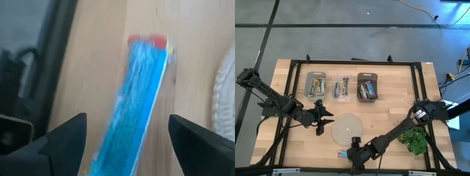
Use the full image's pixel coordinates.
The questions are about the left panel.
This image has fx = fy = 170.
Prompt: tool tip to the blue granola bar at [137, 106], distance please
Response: 1.4 centimeters

